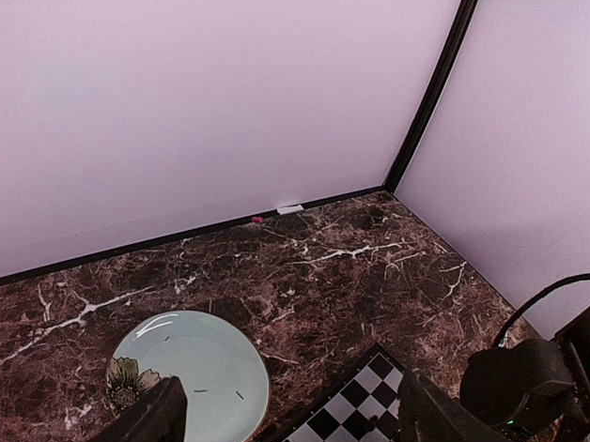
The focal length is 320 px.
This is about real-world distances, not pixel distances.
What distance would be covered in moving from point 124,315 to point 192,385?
0.458ft

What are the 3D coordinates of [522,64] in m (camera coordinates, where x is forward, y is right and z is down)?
(0.547, 0.520, -0.355)

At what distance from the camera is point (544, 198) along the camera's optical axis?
0.580m

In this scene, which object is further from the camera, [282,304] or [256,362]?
[282,304]

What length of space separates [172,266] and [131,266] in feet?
0.215

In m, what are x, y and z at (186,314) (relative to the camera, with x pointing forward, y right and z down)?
(0.400, -0.144, 0.125)

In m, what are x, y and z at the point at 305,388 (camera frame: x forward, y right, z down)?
(0.383, 0.015, 0.219)

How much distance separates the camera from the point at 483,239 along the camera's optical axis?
2.390 ft

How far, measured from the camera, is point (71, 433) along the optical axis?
24.7 cm

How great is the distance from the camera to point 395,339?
0.483 metres

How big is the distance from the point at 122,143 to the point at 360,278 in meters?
0.453

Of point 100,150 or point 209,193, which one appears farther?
point 209,193

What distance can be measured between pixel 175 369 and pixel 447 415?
14.44 inches

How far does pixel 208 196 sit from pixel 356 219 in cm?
33.5

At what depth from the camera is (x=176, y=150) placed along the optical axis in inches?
18.16

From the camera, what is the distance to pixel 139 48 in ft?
1.077

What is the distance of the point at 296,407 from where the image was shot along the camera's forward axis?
14.16 inches

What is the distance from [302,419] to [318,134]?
19.86 inches

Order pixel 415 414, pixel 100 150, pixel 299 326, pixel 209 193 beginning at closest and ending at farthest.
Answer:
1. pixel 415 414
2. pixel 100 150
3. pixel 299 326
4. pixel 209 193

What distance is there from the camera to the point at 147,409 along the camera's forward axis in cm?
6.9

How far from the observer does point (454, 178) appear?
2.538 ft

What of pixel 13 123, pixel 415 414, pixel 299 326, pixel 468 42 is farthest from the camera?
pixel 468 42

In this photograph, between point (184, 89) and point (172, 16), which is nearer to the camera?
point (172, 16)
